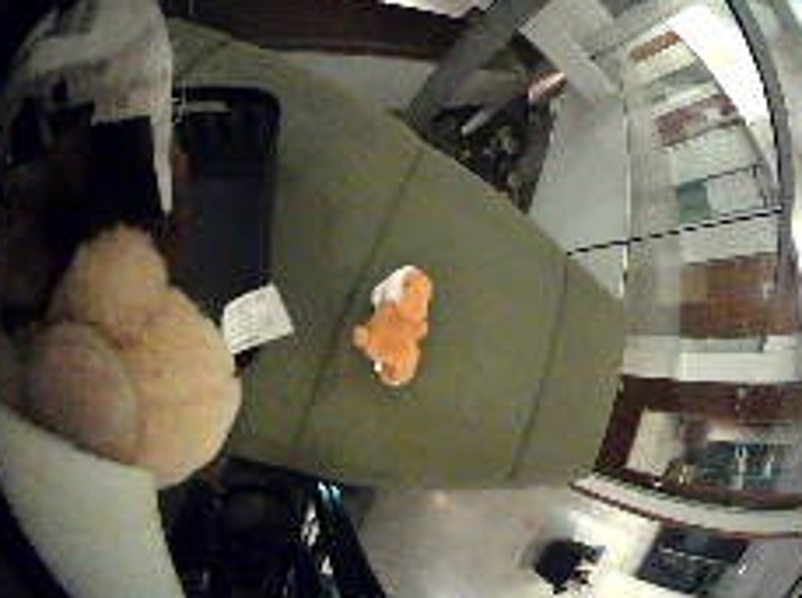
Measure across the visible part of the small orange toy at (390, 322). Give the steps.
Real span ≈ 9.9 cm
Edges: (368, 316), (425, 333)
Apparent span = √((425 - 368)² + (333 - 316)²) = 59 px
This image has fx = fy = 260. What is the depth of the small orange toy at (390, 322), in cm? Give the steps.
Distance from the camera = focal length · real span / apparent span = 260 · 9.9 / 59 = 43.6 cm
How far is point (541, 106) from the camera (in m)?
4.89
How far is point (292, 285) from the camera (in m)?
0.41
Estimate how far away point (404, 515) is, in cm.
89.5
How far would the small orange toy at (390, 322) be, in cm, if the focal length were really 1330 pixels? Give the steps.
Distance from the camera = focal length · real span / apparent span = 1330 · 9.9 / 59 = 223.2 cm
